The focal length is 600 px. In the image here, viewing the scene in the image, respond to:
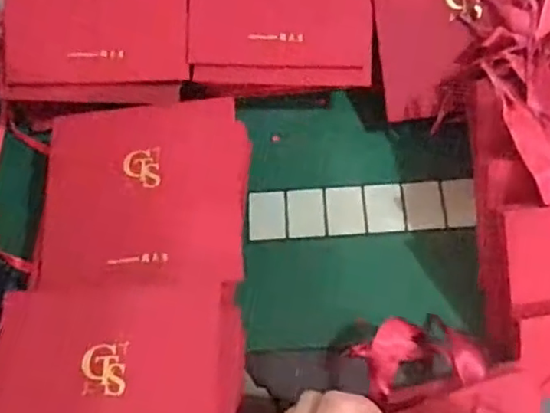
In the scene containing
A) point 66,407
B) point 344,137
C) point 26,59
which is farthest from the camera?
point 344,137

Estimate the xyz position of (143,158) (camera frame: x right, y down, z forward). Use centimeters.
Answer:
(-9.6, -3.6, 44.1)

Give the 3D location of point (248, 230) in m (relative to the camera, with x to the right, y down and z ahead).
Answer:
(-0.021, 0.018, 0.474)

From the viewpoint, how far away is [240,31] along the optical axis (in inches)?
18.11

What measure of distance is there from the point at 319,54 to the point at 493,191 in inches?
6.61

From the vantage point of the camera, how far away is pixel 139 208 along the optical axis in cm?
43.3

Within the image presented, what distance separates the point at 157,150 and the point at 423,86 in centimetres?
21.6

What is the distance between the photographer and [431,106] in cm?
47.5

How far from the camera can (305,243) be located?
47.0cm

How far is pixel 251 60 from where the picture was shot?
1.522 feet

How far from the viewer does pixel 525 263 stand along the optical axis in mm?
385

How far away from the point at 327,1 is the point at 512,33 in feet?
0.476

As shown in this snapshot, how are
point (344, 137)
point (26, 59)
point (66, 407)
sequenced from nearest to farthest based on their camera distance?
1. point (66, 407)
2. point (26, 59)
3. point (344, 137)

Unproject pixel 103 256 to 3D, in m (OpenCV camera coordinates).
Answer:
(-0.115, 0.033, 0.413)

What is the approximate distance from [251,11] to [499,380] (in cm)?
31.6

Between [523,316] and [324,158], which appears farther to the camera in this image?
[324,158]

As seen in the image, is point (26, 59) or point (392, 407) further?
point (26, 59)

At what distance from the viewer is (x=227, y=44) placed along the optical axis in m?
0.462

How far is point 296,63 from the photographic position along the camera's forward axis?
46.3cm

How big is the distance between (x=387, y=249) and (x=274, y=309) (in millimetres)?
98

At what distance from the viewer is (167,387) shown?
14.89 inches

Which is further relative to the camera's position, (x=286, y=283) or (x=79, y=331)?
(x=286, y=283)

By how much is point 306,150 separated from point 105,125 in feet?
0.551
